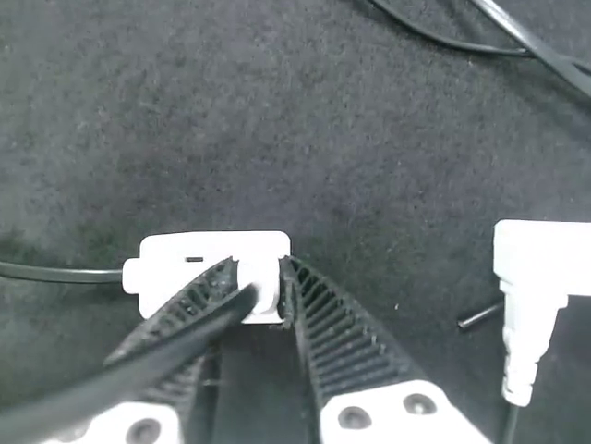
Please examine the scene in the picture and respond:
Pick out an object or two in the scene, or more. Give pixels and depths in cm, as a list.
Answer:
- white plug (203, 259): 13.6 cm
- short black stub (480, 318): 14.7 cm

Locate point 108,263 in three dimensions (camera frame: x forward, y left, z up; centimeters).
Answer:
(15.2, 6.6, -1.7)

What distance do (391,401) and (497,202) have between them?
0.102 m

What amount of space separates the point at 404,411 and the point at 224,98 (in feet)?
0.412

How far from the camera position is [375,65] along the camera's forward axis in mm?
162

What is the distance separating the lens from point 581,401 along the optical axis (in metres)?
0.143

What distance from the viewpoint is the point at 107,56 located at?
16.4cm

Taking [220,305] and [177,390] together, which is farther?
[220,305]

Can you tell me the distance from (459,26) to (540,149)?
0.056 meters

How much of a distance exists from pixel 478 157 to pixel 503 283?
1.87 inches

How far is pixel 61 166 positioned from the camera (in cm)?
15.8

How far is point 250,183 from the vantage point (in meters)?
0.156

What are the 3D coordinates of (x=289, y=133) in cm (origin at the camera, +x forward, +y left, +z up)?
(15.9, 0.0, 3.1)

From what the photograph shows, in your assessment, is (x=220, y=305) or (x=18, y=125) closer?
(x=220, y=305)

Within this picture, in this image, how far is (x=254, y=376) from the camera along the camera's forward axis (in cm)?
14.6

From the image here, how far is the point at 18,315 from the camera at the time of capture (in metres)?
0.150

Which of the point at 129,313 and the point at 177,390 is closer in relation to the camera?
the point at 177,390

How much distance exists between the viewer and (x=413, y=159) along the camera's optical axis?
15.6 cm
